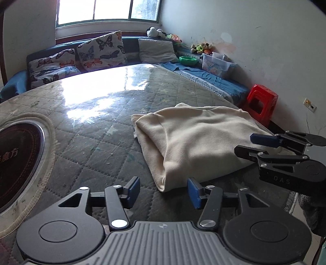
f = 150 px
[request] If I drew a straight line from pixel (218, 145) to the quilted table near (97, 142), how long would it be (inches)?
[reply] 7.4 inches
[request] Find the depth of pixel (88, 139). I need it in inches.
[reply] 9.1 inches
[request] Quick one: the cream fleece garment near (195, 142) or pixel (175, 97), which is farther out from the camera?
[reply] pixel (175, 97)
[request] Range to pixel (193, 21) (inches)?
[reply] 77.8 inches
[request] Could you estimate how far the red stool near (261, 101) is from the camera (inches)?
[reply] 57.5 inches
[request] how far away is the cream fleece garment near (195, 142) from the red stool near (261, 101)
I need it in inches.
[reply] 68.3 inches
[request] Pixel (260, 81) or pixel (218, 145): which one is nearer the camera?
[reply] pixel (218, 145)
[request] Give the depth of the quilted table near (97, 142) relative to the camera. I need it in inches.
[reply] 8.9 inches
